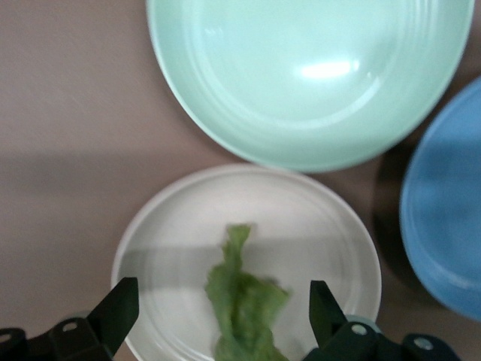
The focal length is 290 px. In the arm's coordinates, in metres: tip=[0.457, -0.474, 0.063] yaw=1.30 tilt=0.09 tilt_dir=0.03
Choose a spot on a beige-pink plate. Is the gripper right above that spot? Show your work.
Beige-pink plate: at (316, 218)
Spot straight below the gripper: (227, 254)
Error right in the image ≈ 0.067 m
Error up in the image ≈ 0.026 m
Image right, in the arm's axes = (cos(yaw), sin(yaw)) = (cos(1.30), sin(1.30)) = (0.267, 0.964)
Image up, in the arm's axes = (-sin(yaw), cos(yaw)) = (-0.964, 0.267)
Move = error right × image right + error up × image up = 0.067 × (0.267, 0.964) + 0.026 × (-0.964, 0.267) = (-0.007, 0.072) m
New position = tip + move = (0.457, -0.474) + (-0.007, 0.072) = (0.450, -0.402) m
Distance to move = √((-0.007)² + 0.072²) = 0.072 m
Lined up (within 0.02 m)? 0.072 ≥ 0.02, so no
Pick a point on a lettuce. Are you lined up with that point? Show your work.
Lettuce: at (242, 301)
Spot straight below the gripper: (227, 254)
Error right in the image ≈ 0.011 m
Error up in the image ≈ -0.027 m
Image right, in the arm's axes = (cos(yaw), sin(yaw)) = (cos(1.30), sin(1.30)) = (0.267, 0.964)
Image up, in the arm's axes = (-sin(yaw), cos(yaw)) = (-0.964, 0.267)
Move = error right × image right + error up × image up = 0.011 × (0.267, 0.964) + (-0.027) × (-0.964, 0.267) = (0.029, 0.003) m
New position = tip + move = (0.457, -0.474) + (0.029, 0.003) = (0.486, -0.471) m
Distance to move = √(0.029² + 0.003²) = 0.029 m
Lined up (within 0.02 m)? 0.029 ≥ 0.02, so no
